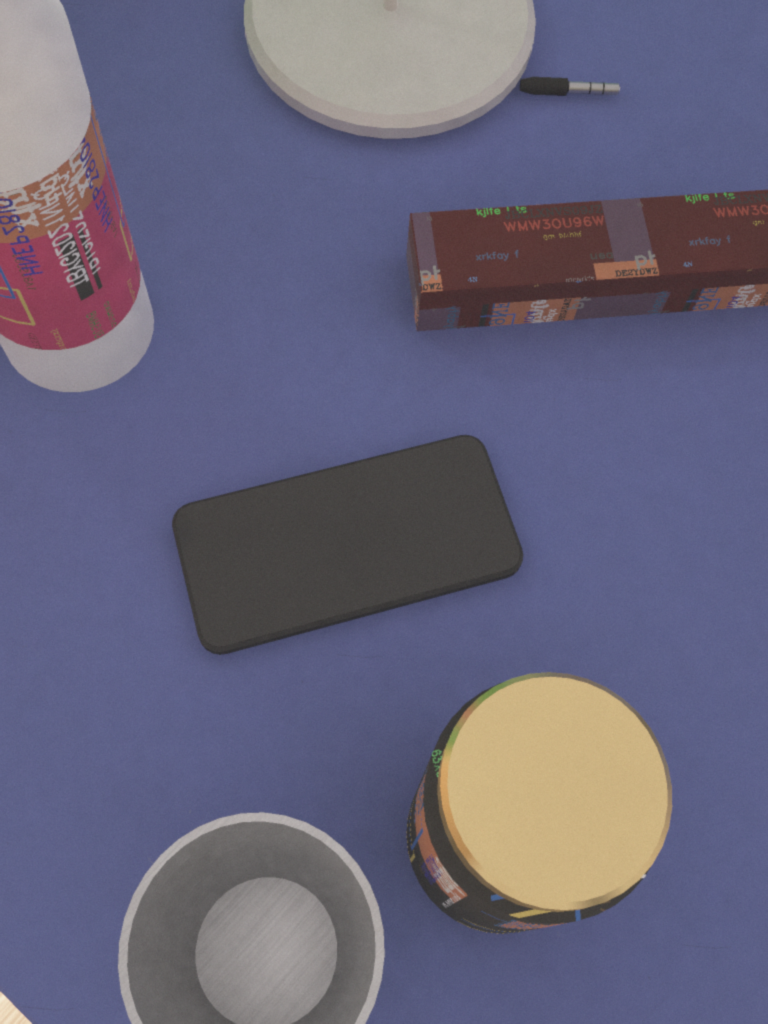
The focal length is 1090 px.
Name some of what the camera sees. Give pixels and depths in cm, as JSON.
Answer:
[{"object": "cup", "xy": [252, 929], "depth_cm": 44.4}, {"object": "jar", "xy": [539, 805], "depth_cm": 33.0}]

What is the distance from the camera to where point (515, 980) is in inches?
17.48

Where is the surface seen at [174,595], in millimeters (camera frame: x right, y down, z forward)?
(-96, 38, 501)

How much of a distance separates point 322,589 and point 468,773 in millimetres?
178

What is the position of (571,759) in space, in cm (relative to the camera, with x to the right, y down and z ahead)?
(5.8, 7.6, 33.6)

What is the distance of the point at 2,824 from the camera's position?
460mm

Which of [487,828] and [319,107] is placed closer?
[487,828]

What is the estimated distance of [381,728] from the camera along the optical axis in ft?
1.579

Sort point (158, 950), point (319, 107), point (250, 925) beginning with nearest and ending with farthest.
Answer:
point (158, 950) → point (250, 925) → point (319, 107)

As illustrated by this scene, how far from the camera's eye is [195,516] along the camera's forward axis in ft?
1.666

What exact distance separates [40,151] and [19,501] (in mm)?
181

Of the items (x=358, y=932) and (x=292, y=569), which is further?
(x=292, y=569)

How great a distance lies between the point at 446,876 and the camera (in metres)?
0.362

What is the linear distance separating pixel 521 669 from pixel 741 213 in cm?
25.7

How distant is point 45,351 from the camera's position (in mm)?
504

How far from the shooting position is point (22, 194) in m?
0.406

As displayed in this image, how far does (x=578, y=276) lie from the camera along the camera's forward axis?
0.532 meters

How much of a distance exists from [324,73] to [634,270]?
20.8cm
